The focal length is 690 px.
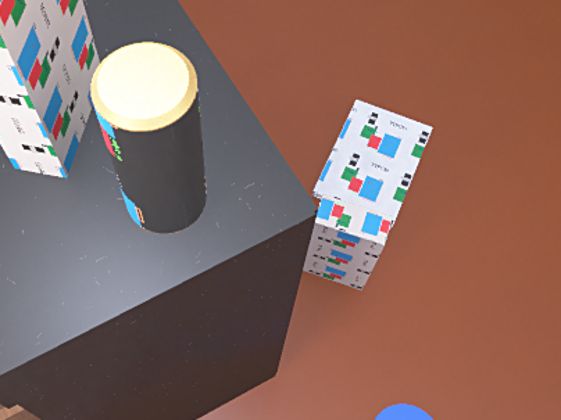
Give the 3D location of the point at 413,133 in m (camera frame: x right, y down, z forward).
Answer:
(0.195, -0.114, 1.058)

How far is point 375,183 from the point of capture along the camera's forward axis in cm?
101.9

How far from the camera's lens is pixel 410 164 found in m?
1.036

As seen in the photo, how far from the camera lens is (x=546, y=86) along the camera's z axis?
1123mm

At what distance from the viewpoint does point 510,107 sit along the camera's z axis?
3.619 ft

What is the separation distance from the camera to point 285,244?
0.475m

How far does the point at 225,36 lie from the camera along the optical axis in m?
1.134

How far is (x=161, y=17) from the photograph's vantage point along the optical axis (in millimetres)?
518

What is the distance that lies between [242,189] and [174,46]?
0.129m

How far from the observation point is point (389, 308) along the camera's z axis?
95.5cm

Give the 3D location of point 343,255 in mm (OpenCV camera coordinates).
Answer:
(77, 56, 879)
